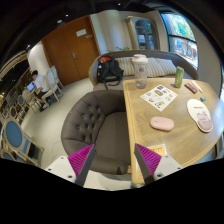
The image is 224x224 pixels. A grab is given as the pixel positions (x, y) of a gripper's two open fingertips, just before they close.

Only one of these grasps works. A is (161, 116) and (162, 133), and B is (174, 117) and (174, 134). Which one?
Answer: A

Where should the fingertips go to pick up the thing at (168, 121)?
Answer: [[162, 116], [162, 133]]

